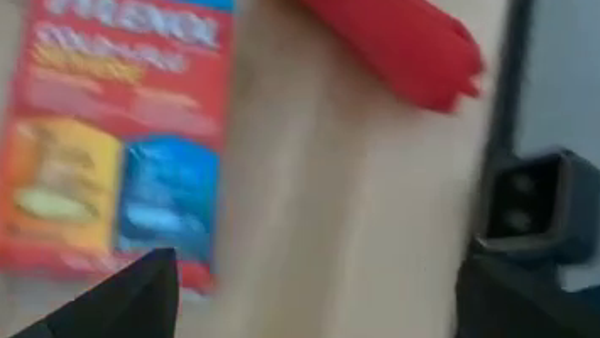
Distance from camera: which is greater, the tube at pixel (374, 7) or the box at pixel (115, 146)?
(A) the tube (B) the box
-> (A) the tube
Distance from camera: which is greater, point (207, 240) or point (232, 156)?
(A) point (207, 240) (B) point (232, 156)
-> (B) point (232, 156)
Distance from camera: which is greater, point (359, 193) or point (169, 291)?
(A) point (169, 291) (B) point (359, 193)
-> (B) point (359, 193)
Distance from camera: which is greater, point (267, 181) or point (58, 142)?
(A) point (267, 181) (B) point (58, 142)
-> (A) point (267, 181)
